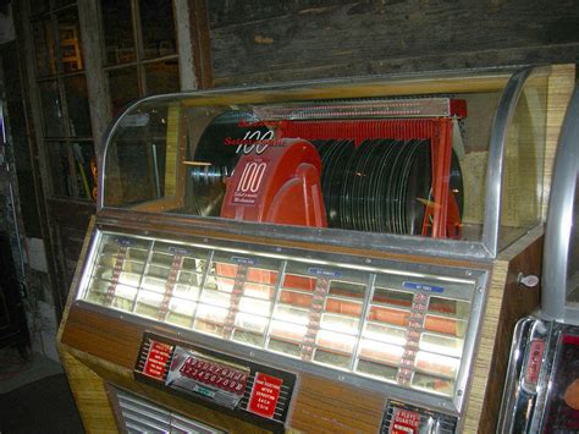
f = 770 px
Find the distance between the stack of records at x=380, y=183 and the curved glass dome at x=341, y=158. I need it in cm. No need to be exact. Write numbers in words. fifteen centimetres
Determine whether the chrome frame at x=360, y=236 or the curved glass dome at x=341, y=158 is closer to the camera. the chrome frame
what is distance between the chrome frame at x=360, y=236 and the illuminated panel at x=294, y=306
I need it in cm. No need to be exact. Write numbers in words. eighteen centimetres
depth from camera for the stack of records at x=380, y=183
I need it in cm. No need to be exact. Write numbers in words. one hundred sixty-four centimetres
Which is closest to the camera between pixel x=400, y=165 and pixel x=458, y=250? pixel x=458, y=250
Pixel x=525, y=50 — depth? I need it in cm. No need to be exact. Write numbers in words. one hundred sixty-three centimetres
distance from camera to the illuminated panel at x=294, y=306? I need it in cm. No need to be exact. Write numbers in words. one hundred forty centimetres
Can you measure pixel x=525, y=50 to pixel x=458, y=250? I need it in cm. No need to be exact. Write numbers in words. sixty centimetres
